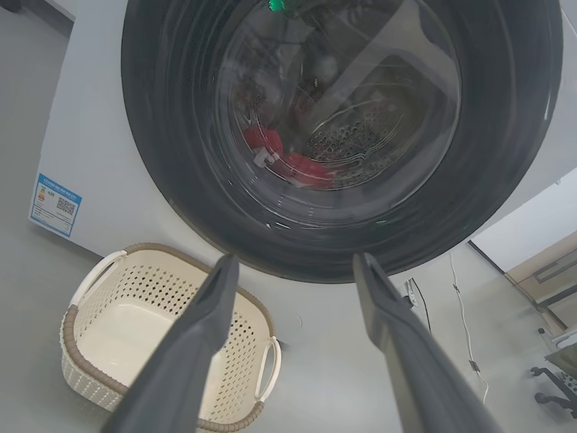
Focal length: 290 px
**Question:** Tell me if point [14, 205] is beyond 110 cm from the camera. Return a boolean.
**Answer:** False

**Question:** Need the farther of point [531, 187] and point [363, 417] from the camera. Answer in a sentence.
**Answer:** That's point [363, 417].

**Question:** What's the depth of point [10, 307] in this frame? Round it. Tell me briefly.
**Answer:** Estimated at 37 cm.

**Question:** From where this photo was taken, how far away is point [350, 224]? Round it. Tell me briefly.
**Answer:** About 42 cm.

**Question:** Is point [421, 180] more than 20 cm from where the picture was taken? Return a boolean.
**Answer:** True

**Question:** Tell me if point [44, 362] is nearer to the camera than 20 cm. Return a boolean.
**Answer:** False

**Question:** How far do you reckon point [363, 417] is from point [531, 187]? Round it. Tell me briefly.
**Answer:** Somewhere around 73 cm.

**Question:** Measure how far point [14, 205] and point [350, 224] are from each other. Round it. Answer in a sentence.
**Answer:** They're about 50 cm apart.

